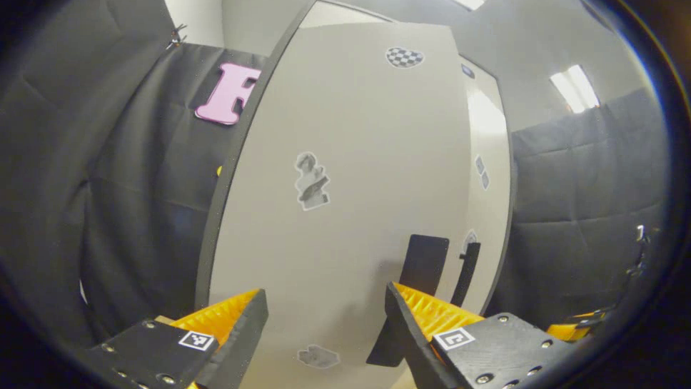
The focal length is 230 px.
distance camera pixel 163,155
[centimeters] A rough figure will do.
61 centimeters

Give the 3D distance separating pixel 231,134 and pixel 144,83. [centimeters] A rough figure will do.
52 centimeters

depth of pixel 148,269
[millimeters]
540 millimeters

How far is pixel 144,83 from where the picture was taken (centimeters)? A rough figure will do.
56 centimeters

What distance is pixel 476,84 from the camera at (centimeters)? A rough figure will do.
43 centimeters

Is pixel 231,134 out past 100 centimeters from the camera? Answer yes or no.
no

